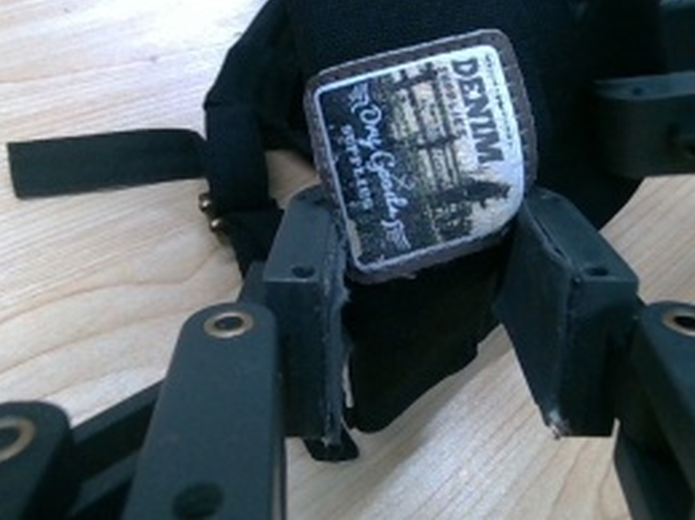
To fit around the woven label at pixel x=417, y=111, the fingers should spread 35 millimetres.
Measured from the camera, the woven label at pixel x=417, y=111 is 92 millimetres away.
